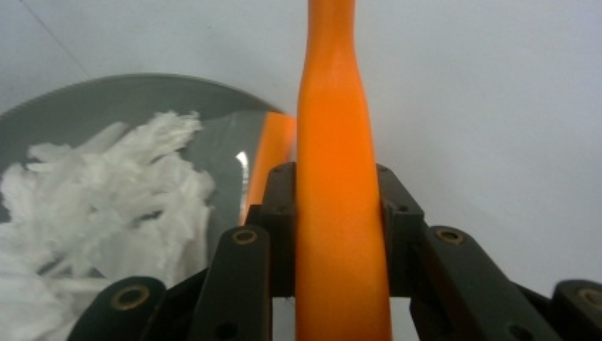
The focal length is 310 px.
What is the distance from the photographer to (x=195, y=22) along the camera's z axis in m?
0.22

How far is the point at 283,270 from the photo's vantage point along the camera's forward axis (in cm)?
7.9

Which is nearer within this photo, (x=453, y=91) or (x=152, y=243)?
(x=152, y=243)

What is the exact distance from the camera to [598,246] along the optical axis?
13.6 centimetres

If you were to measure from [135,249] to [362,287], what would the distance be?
116mm

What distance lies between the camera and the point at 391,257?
0.08 m

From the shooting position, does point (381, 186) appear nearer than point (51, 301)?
Yes

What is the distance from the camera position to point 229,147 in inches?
6.75

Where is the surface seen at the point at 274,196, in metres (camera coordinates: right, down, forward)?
(-0.007, 0.007, 0.086)

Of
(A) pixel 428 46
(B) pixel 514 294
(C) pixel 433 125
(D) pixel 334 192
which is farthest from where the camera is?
(A) pixel 428 46

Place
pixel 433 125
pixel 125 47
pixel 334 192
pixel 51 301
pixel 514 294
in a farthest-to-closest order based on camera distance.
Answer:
pixel 125 47, pixel 433 125, pixel 51 301, pixel 334 192, pixel 514 294

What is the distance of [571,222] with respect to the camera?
14.1 centimetres

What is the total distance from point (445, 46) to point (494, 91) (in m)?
0.04

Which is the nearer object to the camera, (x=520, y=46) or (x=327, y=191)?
(x=327, y=191)

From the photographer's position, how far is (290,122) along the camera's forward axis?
0.17m

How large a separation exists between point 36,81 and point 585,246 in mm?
328

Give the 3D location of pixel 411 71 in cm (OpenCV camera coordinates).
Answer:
(6.6, -5.8, 18.3)

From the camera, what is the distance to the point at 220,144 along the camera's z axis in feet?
0.57

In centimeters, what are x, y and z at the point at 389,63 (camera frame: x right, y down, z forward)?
(5.4, -6.5, 18.7)

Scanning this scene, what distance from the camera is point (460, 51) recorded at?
0.606ft

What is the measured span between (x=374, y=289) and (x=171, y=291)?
45 millimetres

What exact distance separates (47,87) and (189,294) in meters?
0.22

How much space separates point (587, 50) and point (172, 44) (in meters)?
0.26
